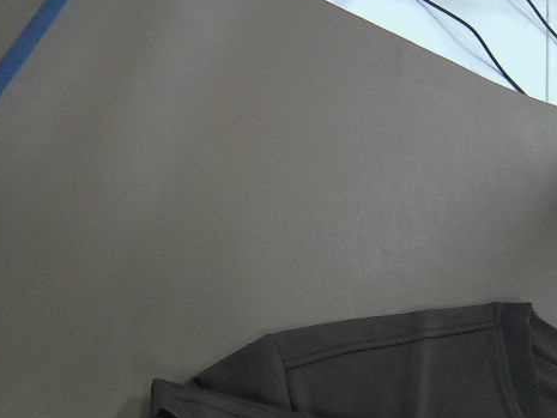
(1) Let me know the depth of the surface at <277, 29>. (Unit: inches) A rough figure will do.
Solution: Roughly 14 inches
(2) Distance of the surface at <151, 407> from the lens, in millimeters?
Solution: Roughly 232 millimeters
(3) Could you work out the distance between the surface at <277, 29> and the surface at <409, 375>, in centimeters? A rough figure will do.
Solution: Roughly 22 centimeters
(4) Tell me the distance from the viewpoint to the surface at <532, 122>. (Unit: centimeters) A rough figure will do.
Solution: Roughly 39 centimeters
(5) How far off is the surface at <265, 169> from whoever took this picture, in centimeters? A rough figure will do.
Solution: Roughly 31 centimeters
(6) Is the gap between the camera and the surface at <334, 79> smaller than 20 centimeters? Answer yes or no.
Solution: No
